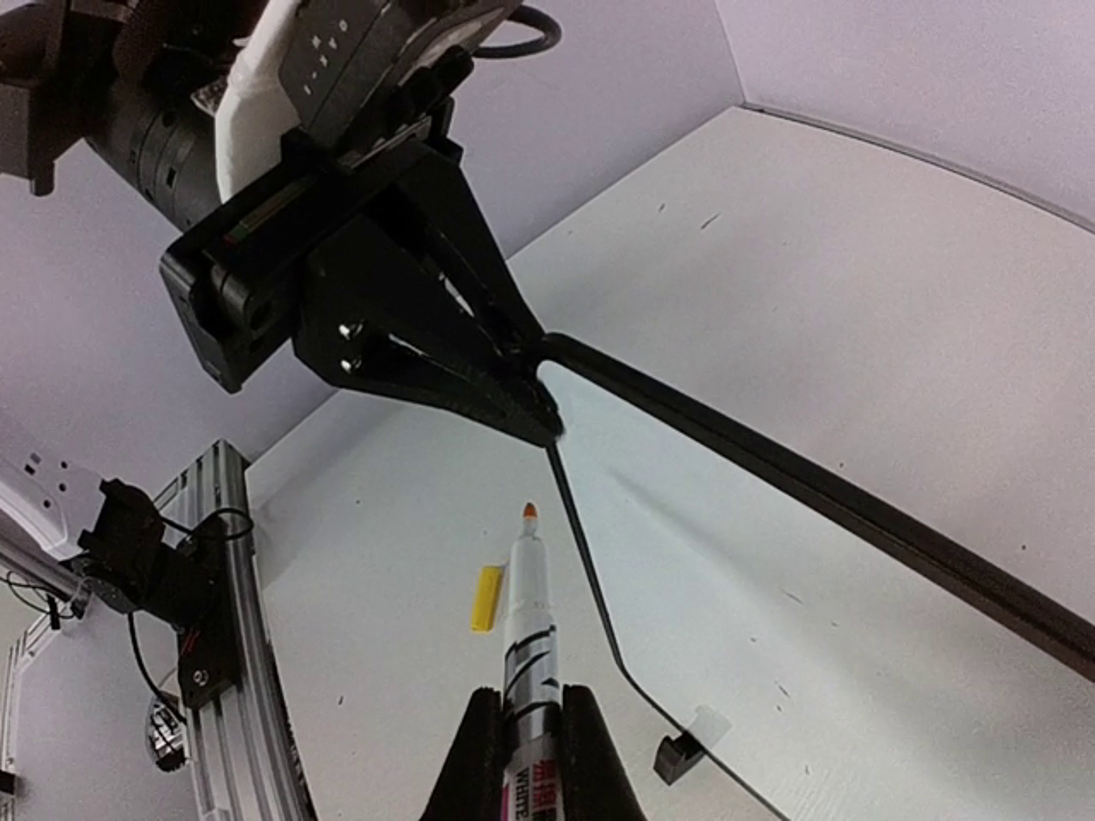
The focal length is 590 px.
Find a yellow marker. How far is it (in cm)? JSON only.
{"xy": [488, 594], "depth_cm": 35.9}
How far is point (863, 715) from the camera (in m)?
0.110
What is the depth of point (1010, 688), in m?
0.066
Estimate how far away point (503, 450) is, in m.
0.437
